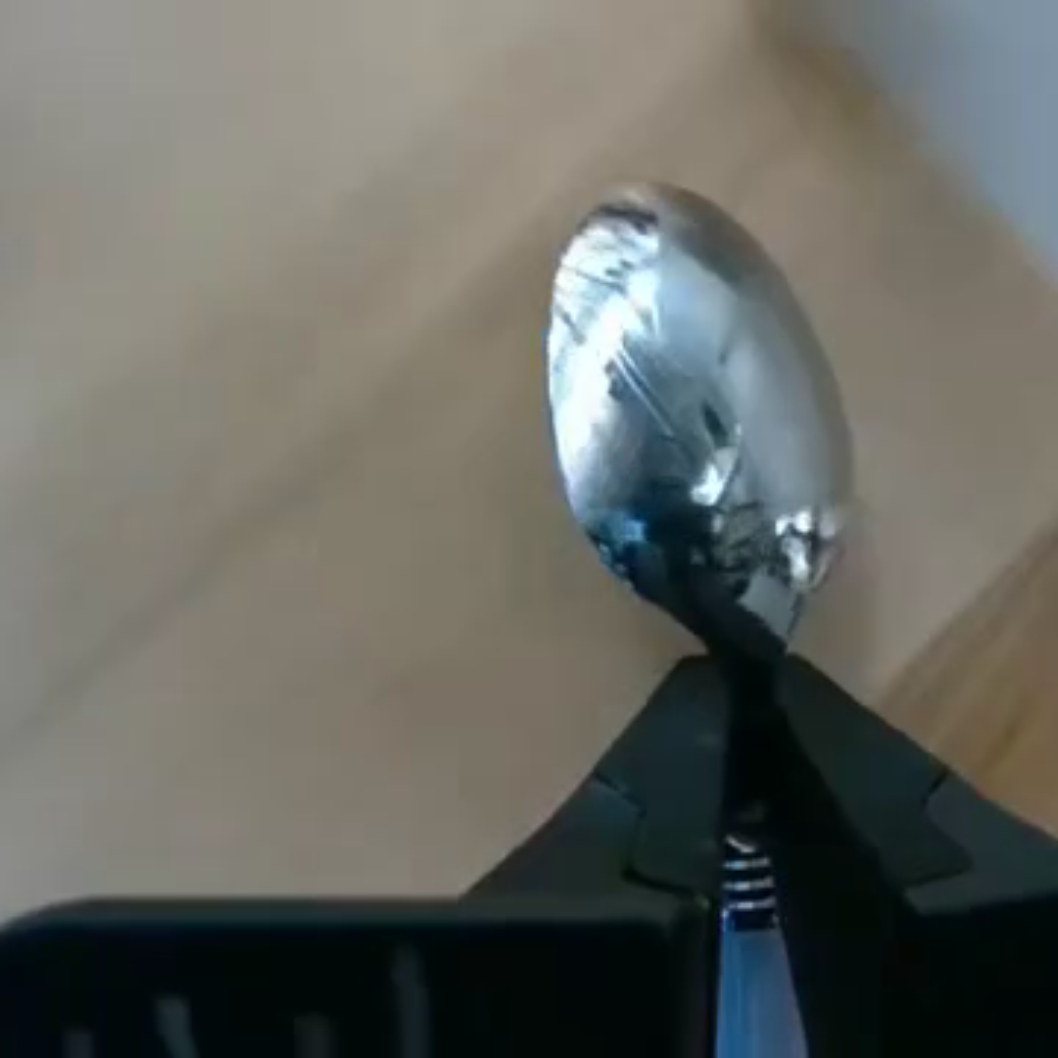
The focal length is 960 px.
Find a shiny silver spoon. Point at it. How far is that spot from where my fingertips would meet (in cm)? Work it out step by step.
Where the fingertips would meet: pixel (741, 703), depth ~ 11.0 cm
Shiny silver spoon: pixel (695, 407), depth ~ 10.3 cm
Ahead = object depth - fingertip depth = 10.3 - 11.0 = -0.7 cm
Right of the fingertips ~ -0.6 cm
Down from the fingertips ~ -3.3 cm
Straight-line distance = sqrt(ahead**2 + right**2 + down**2) = sqrt((-0.7)**2 + (-0.6)**2 + (-3.3)**2) = 3.4 cm
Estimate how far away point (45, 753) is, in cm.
10.5
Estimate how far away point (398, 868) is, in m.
0.111
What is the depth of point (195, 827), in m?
0.108
